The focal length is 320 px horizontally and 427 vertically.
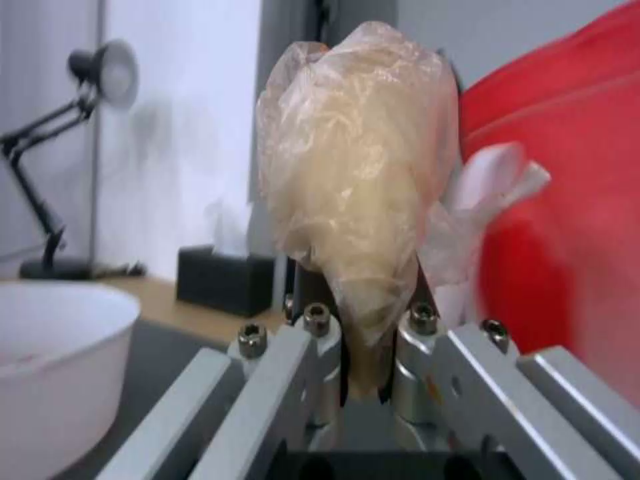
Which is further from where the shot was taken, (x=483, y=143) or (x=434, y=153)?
(x=483, y=143)

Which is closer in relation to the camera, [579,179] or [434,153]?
[434,153]

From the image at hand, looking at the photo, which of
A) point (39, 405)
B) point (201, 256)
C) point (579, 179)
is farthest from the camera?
point (201, 256)

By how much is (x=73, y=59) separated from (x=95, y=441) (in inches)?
28.97

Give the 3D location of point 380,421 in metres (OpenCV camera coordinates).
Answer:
(0.075, 0.172, 0.411)

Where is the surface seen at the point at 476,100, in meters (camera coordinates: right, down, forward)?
(0.094, -0.064, 0.195)

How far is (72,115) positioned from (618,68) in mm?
1059

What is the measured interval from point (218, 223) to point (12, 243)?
81.1 centimetres

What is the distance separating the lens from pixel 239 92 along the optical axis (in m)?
0.841

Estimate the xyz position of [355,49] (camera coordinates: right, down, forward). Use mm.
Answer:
(12, -51, 115)

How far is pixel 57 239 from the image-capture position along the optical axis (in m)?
0.822

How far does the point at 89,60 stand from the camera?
73.7 cm

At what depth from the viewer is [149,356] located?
515 millimetres

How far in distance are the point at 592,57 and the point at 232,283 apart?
0.675 m

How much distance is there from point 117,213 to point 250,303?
0.564m

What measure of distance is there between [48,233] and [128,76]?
0.363 meters

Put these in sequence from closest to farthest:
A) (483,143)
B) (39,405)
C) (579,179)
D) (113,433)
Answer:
(579,179), (483,143), (39,405), (113,433)

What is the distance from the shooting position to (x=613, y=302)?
0.403ft

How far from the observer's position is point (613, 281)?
0.404 ft

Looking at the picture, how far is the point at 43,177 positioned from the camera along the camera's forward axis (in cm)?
100.2

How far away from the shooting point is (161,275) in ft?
3.073

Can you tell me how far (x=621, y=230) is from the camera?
0.121 metres
